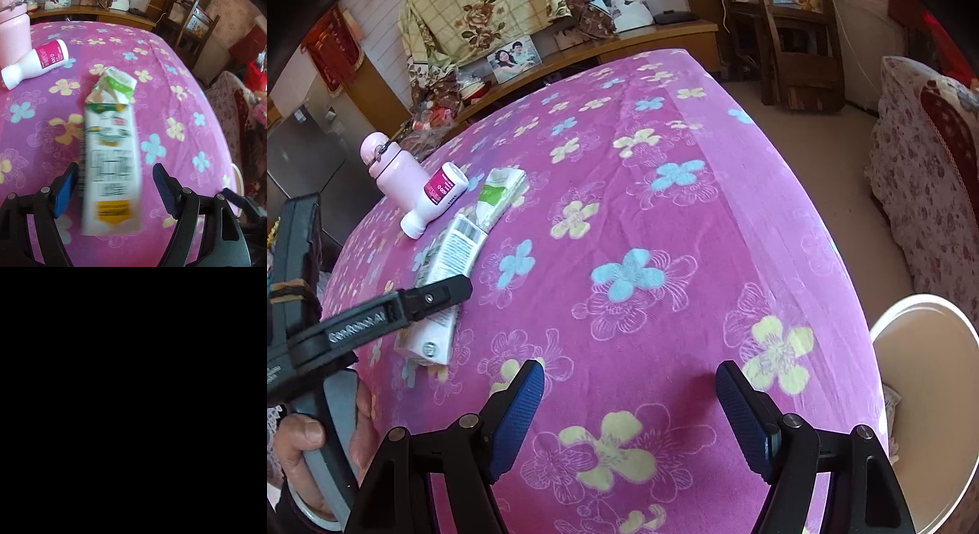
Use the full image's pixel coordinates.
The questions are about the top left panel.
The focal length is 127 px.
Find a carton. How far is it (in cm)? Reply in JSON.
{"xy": [111, 164], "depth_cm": 9.6}
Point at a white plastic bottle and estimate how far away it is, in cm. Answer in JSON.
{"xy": [35, 61], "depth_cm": 13.2}
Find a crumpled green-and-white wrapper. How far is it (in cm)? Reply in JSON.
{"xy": [115, 86], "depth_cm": 15.6}
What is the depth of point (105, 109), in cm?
11.8
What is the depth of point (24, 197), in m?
0.06
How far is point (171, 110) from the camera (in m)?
0.20
